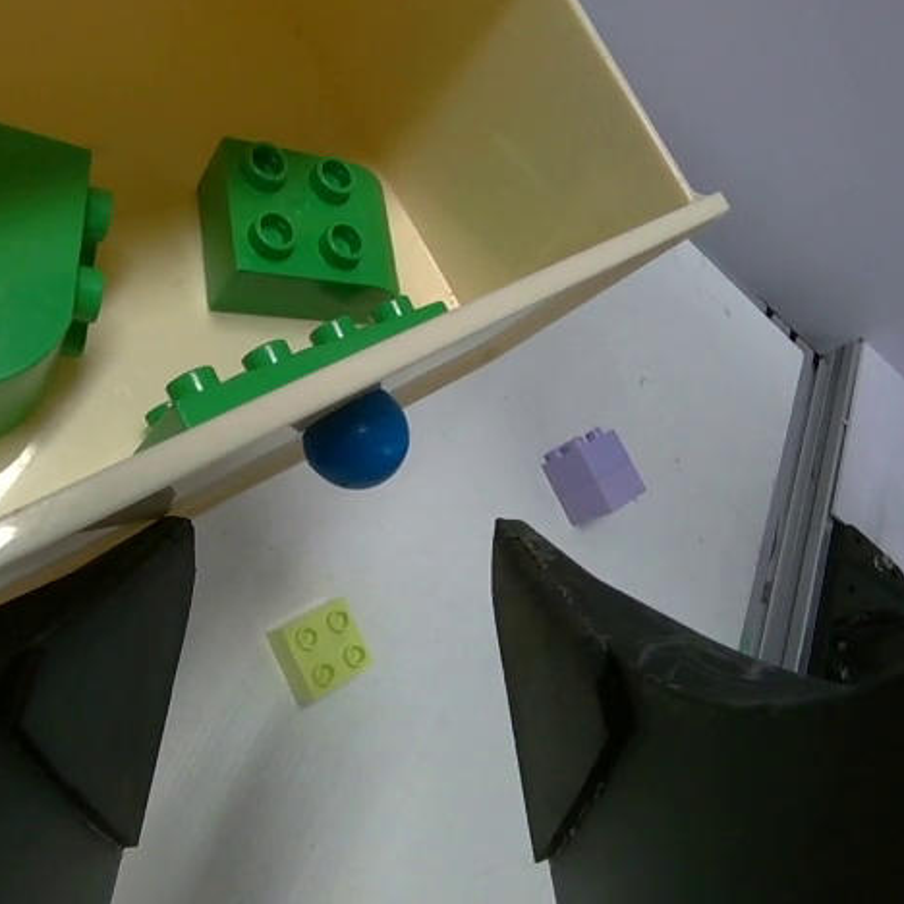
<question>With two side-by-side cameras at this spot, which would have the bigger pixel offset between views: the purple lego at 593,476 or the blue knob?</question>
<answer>the blue knob</answer>
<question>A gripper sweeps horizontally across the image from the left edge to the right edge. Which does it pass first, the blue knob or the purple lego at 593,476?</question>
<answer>the blue knob</answer>
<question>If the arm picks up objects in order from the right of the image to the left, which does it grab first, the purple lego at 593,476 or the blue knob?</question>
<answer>the purple lego</answer>
